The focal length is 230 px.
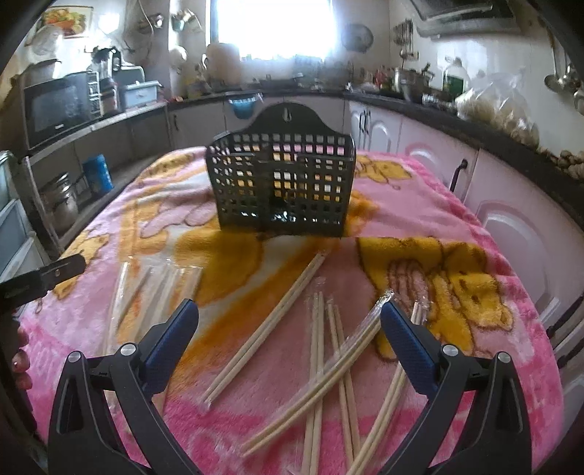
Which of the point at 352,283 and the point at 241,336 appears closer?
the point at 241,336

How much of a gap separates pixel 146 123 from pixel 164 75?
0.481 metres

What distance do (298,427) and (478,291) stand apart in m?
0.254

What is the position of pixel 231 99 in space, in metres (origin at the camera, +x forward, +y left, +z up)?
(1.263, 0.395, 0.946)

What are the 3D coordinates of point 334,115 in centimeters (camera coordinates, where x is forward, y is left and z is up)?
(135.1, -30.5, 85.9)

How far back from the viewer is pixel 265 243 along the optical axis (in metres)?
0.273

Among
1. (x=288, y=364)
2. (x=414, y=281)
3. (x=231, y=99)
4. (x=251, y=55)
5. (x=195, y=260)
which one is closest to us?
(x=288, y=364)

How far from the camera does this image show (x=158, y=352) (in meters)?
0.064

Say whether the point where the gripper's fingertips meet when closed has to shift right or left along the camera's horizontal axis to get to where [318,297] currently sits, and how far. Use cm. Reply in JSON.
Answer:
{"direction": "right", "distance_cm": 2.6}

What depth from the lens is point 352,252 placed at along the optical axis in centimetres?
25.8

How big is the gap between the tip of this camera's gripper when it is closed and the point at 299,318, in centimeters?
7.8

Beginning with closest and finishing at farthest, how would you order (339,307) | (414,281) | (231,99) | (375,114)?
(339,307) < (414,281) < (375,114) < (231,99)

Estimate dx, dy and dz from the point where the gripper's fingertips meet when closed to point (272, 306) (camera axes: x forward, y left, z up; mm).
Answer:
(79, 19, -27)

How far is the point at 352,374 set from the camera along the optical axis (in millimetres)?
153

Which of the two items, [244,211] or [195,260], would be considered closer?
[195,260]

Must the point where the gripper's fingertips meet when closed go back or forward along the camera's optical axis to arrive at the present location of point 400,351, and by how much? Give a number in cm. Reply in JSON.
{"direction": "back", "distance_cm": 4.7}

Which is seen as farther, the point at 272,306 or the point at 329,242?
the point at 329,242

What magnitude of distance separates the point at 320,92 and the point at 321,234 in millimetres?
1395

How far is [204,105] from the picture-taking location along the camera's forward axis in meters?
1.276

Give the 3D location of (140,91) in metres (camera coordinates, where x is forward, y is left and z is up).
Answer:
(0.936, 0.950, 0.942)

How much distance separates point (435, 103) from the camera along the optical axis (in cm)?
50.2

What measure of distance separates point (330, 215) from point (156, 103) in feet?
5.230

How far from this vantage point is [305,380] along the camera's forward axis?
0.496ft

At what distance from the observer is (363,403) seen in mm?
132

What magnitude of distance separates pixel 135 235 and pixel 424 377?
39.0 cm

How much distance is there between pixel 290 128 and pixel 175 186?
29.0 centimetres

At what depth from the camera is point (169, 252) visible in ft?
0.882
